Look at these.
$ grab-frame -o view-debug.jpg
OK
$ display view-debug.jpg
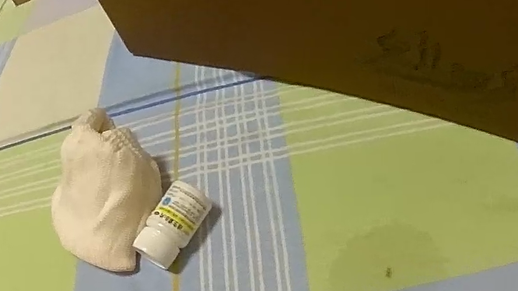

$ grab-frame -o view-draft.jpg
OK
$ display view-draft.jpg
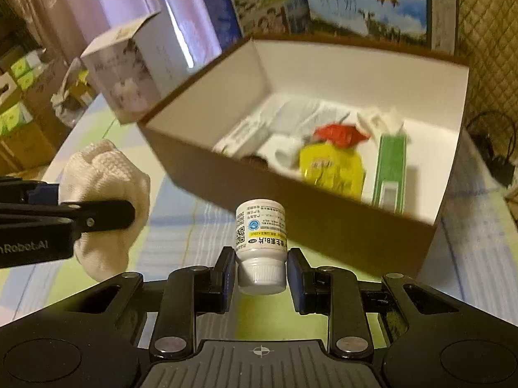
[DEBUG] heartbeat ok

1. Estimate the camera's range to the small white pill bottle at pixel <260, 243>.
About 13.6 cm
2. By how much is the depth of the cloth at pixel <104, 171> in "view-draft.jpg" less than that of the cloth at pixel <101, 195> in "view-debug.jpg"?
7.1 cm
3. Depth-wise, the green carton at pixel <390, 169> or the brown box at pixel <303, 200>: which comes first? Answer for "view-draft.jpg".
The brown box
